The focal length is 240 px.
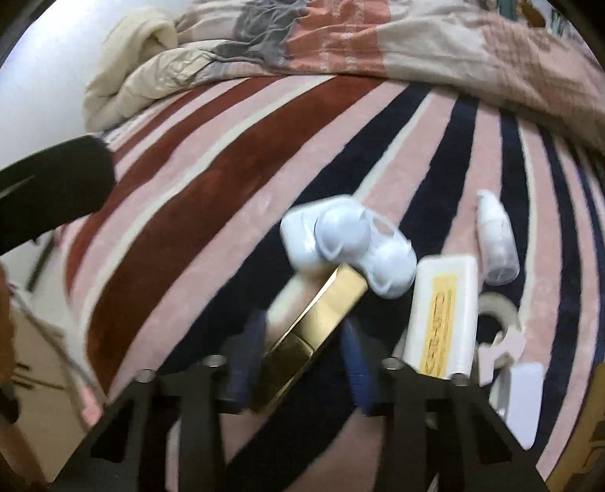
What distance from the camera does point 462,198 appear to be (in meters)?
0.147

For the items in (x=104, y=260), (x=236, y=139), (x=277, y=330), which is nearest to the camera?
(x=277, y=330)

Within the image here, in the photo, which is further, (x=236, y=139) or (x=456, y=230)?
(x=236, y=139)

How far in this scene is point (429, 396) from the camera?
0.194 feet

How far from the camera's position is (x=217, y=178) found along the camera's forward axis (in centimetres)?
19.7

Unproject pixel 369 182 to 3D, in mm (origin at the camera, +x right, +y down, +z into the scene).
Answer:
(49, -46, 166)

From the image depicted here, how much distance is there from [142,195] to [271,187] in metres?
0.152

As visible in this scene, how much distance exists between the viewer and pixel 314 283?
0.439 ft

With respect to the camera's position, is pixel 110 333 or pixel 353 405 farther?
pixel 110 333

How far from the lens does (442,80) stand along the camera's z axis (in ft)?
0.743

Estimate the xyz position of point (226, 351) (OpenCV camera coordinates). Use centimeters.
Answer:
(-3.0, 4.1, 8.2)

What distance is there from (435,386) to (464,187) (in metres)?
0.153

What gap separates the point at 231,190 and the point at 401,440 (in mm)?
191

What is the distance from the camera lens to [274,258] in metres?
0.146

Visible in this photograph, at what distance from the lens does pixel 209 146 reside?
23.1 centimetres

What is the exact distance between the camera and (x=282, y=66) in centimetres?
31.7

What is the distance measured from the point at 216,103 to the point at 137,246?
25.1 centimetres

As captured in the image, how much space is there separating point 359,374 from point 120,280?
0.195 metres

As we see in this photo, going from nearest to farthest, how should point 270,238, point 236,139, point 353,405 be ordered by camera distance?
point 353,405
point 270,238
point 236,139

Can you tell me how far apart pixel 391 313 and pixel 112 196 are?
328mm

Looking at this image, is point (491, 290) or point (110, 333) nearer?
point (491, 290)

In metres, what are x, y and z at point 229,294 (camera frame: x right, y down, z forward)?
(-0.044, 0.029, 0.138)

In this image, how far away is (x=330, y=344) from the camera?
4.52 inches
